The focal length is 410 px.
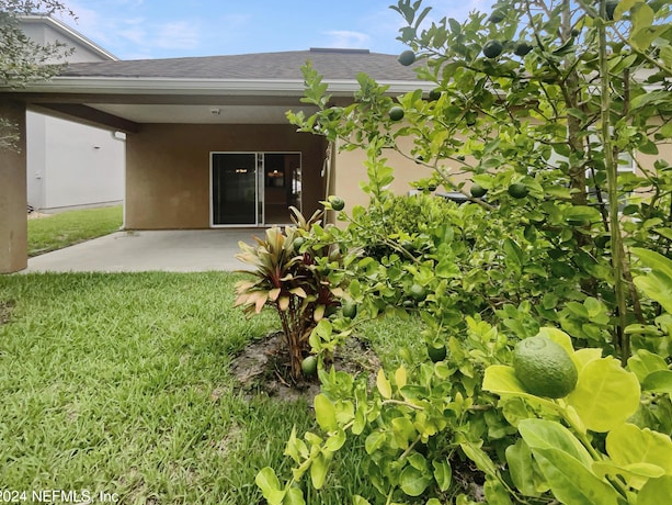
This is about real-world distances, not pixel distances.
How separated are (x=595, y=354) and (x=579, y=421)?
0.43 feet

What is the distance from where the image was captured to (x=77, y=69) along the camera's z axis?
7116mm

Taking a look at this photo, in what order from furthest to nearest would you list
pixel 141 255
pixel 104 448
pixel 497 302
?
pixel 141 255 > pixel 104 448 > pixel 497 302

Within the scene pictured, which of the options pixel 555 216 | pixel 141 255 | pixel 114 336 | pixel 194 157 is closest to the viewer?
pixel 555 216

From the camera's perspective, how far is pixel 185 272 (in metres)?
6.42

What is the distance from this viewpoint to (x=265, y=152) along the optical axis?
12.1m

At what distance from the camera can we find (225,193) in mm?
12379

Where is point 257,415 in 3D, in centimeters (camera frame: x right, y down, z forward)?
(-49, 100, 249)

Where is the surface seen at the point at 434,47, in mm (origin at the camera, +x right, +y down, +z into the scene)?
(299, -620, 1245)

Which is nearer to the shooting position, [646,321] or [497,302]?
[646,321]

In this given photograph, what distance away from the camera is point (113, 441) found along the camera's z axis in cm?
224

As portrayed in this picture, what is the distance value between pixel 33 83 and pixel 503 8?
700cm

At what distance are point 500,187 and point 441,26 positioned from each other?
0.51 meters

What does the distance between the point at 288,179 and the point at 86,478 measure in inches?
444

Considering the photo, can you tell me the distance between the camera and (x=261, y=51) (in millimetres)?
11587

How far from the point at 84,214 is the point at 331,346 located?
17707 mm

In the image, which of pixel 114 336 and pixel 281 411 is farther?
pixel 114 336

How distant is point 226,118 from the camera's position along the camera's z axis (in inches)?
418

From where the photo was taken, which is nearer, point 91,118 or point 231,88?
point 231,88

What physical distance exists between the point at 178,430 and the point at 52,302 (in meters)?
3.27

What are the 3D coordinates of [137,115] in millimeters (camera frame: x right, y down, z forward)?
(-4985, -3426, 10229)

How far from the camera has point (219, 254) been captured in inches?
327

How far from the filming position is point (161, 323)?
156 inches
